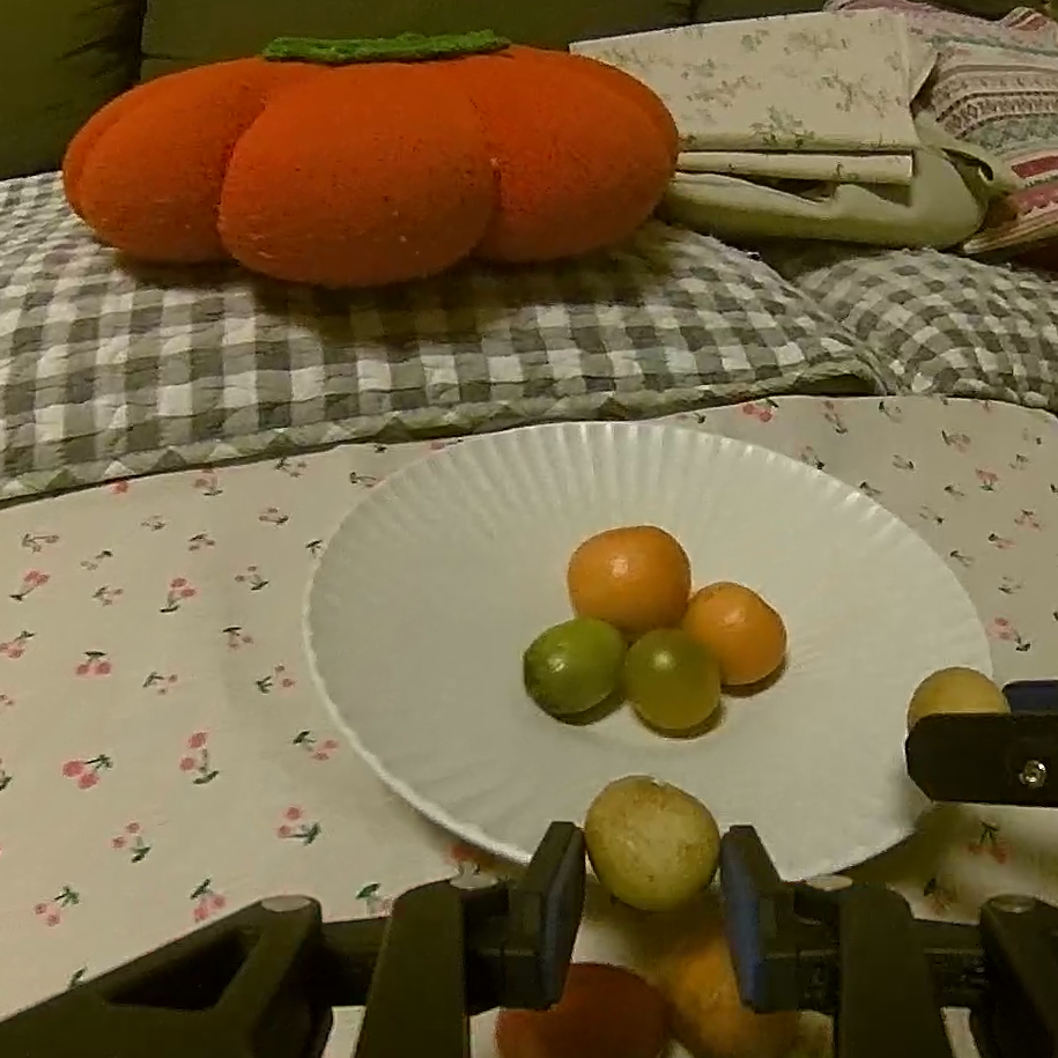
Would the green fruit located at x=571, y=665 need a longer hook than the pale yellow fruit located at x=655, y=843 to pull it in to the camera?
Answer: Yes
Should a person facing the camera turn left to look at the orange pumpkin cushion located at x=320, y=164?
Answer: No
